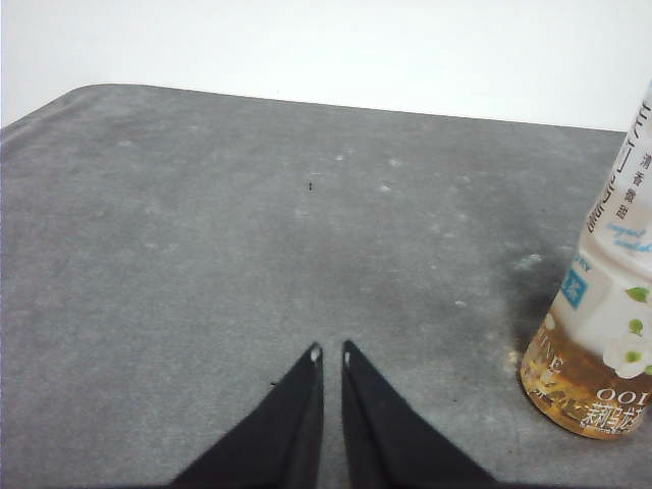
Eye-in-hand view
Checking: how far is the point at (549,297) from my camera right now, in centimetres? A rough figure will do.
Answer:
Looking through the camera, the point at (549,297) is about 34 centimetres away.
Is the point at (36,400) less than 20 centimetres from the camera?
Answer:
No.
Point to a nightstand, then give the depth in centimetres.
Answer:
The camera can't see the nightstand from here.
What's the depth of the pale jasmine-tea plastic bottle in this frame, in centimetres? A rough figure will do.
Answer:
Looking through the camera, the pale jasmine-tea plastic bottle is about 22 centimetres away.
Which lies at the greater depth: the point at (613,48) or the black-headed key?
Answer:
I'd need a view that shows the black-headed key, and this one doesn't.
